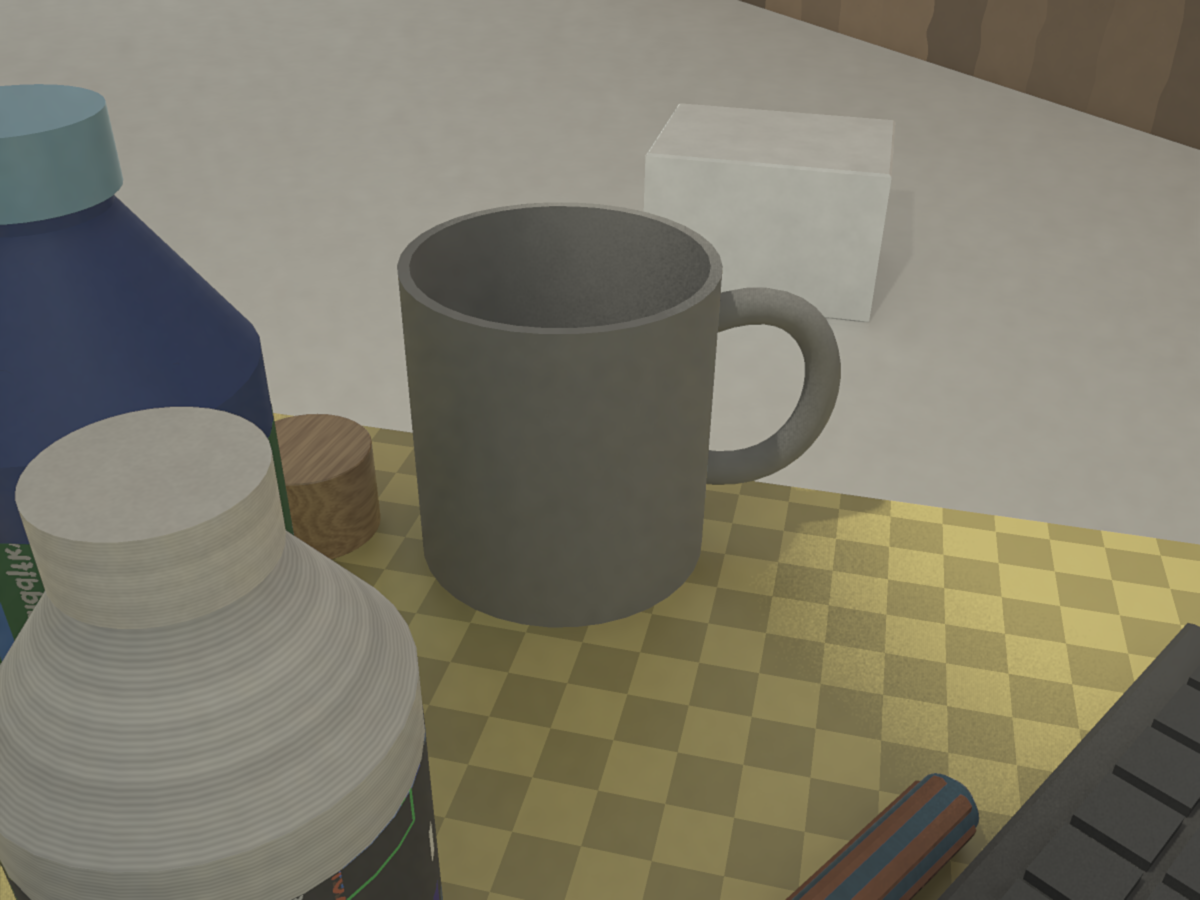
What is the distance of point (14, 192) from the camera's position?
169mm

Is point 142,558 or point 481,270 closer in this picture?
point 142,558

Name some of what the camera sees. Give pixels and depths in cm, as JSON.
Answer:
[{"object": "cylinder", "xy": [329, 481], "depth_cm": 30.8}]

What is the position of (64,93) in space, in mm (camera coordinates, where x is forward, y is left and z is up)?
(184, 88, 58)

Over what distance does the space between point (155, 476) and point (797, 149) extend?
174.0 centimetres

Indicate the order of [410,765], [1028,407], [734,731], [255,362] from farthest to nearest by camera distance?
[1028,407]
[734,731]
[255,362]
[410,765]

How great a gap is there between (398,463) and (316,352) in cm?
140.1

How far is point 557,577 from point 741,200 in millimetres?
1538

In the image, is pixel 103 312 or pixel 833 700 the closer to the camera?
pixel 103 312

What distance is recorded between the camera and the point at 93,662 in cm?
13.7

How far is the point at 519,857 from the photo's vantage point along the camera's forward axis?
238 millimetres

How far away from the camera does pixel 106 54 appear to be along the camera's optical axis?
10.451 ft

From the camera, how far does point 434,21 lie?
3577 mm

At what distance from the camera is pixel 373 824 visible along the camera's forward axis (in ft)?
0.500

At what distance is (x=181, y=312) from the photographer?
0.190 meters

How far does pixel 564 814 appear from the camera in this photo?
9.75 inches

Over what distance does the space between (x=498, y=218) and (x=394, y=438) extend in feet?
0.313

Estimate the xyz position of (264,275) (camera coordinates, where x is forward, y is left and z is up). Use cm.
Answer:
(194.0, 57.8, 30.0)
